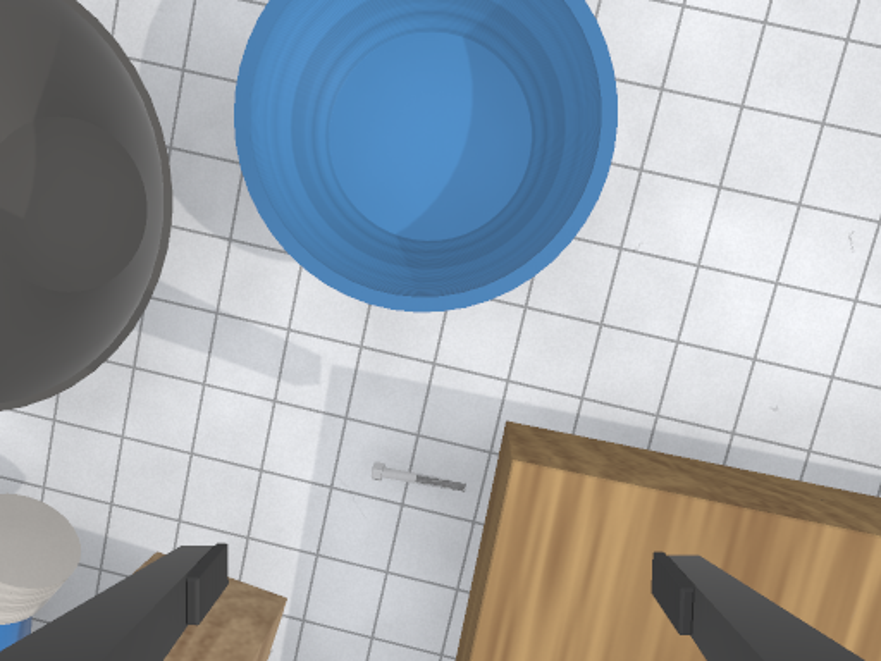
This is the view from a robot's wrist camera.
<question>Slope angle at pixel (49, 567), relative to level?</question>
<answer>90 degrees</answer>
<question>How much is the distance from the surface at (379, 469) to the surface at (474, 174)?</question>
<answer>87 millimetres</answer>
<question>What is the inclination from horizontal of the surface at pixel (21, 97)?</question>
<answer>54 degrees</answer>
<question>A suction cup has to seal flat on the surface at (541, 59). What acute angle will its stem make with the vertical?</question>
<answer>55 degrees</answer>
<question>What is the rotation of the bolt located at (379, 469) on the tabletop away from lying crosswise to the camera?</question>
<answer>10 degrees</answer>
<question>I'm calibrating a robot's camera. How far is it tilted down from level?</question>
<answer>83 degrees</answer>
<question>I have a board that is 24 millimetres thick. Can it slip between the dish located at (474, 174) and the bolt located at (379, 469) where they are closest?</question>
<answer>Yes</answer>
